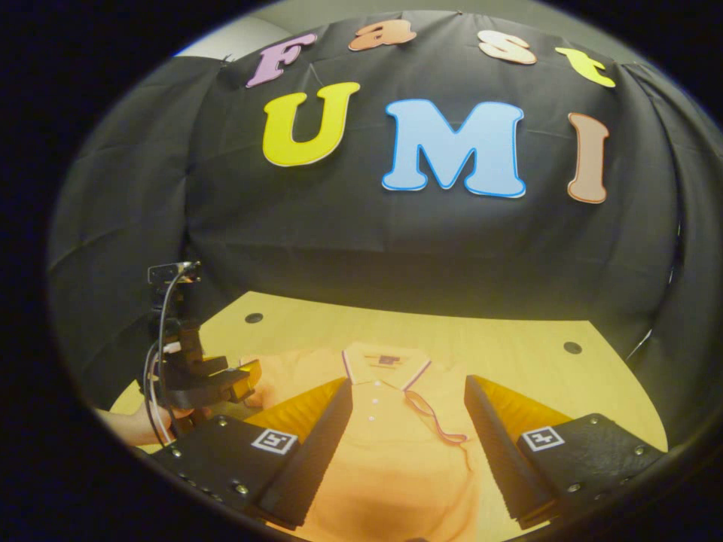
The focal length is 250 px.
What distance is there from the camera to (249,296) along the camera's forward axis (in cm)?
72.1

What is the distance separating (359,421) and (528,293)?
0.539 meters

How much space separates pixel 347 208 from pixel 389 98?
37.0 cm

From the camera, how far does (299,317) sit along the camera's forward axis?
2.014ft

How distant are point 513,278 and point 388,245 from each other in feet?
1.105

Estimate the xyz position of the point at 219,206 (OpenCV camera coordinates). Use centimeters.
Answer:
(-52.1, -25.7, 72.3)

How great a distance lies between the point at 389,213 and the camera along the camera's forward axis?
571mm

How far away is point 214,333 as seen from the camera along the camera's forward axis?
526 mm

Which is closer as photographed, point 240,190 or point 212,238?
point 240,190

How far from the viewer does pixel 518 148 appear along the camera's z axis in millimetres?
414

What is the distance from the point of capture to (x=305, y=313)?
632 millimetres

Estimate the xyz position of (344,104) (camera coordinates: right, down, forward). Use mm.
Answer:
(-76, -515, 508)

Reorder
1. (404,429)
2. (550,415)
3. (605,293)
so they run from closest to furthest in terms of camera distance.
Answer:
(550,415)
(404,429)
(605,293)

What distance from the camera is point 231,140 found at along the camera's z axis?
633 mm

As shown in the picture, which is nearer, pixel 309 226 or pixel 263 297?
pixel 309 226

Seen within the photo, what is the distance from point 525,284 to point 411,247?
12.76 inches

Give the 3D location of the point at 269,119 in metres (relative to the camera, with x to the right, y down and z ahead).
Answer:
(-0.325, -0.537, 0.575)

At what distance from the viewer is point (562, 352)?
37.5 cm

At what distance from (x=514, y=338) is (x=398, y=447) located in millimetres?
398

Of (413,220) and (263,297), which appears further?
(263,297)

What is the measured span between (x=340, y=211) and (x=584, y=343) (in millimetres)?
748

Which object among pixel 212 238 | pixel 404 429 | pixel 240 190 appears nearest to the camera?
pixel 404 429

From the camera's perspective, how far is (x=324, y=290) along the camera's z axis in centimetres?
69.7
